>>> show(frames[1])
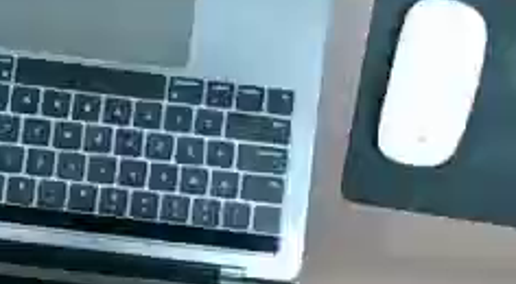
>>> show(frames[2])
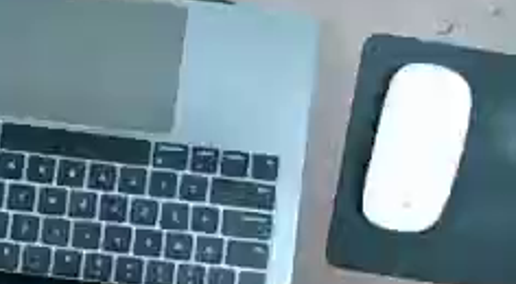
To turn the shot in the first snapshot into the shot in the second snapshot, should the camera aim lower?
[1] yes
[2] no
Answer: [2]
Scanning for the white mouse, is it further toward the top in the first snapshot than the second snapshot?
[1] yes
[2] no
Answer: [1]
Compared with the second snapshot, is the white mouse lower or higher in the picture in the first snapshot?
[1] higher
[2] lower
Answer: [1]
